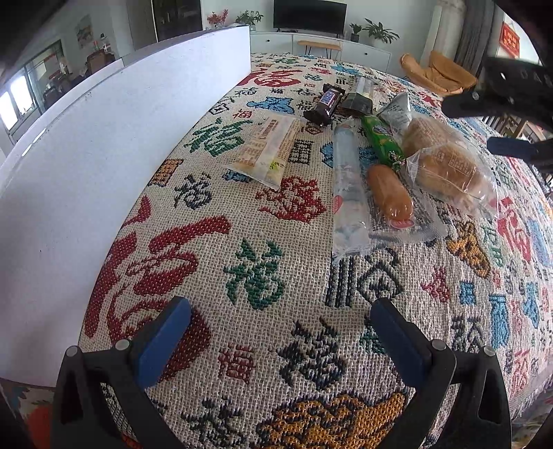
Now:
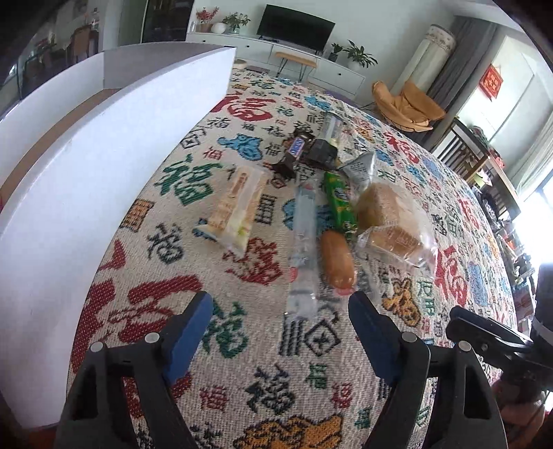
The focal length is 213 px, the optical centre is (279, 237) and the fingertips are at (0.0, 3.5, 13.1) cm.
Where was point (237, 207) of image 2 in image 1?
[268, 144]
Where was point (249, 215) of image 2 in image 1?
[282, 152]
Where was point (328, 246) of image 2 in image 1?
[376, 178]
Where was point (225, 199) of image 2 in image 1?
[255, 140]
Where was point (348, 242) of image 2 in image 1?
[397, 175]
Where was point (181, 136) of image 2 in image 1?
[209, 106]
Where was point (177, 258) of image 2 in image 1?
[204, 203]
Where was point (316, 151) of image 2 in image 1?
[349, 102]
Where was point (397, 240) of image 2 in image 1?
[451, 164]
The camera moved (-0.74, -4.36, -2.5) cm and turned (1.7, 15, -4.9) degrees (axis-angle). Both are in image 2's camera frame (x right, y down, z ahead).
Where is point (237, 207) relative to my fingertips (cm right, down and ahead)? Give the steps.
Same point in image 1: (268, 144)
Lens distortion: small
Corrected for the turn = (268, 144) rotated by (-1.7, -15, 4.9) degrees = (219, 144)
Shift in y = 144 − 207 = -63 px
Pixels from centre = 144 − 237 = -93 px
Depth = (focal length × move down − pixels from centre × move ahead) / shift = (213 × (-4.36) − (-93) × (-2.5)) / (-63) = (-928.68 − 232.5) / (-63) = -1161.18 / (-63) = 18.4 cm
Right of the camera = (x − centre x) × depth / focal length = (237 − 279) × 18.4 / 213 = -3.6 cm
Down from the camera = (y − centre y) × depth / focal length = (207 − 237) × 18.4 / 213 = -2.6 cm
From the fingertips = (right, down, depth) − fingertips = (-3.6, -2.6, 18.4) − (0.0, 3.5, 13.1) = (-3.6, -6.1, 5.3) cm
Between the fingers? no
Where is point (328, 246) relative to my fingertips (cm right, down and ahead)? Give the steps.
Same point in image 1: (376, 178)
Lens distortion: too large to triangulate
Estimated depth ≈ 18.4 cm
Right of the camera = (x − centre x) × depth / focal length = (328 − 279) × 18.4 / 213 = 4.2 cm
Down from the camera = (y − centre y) × depth / focal length = (246 − 237) × 18.4 / 213 = 0.8 cm
From the fingertips = (right, down, depth) − fingertips = (4.2, 0.8, 18.4) − (0.0, 3.5, 13.1) = (4.2, -2.7, 5.3) cm
Between the fingers? no
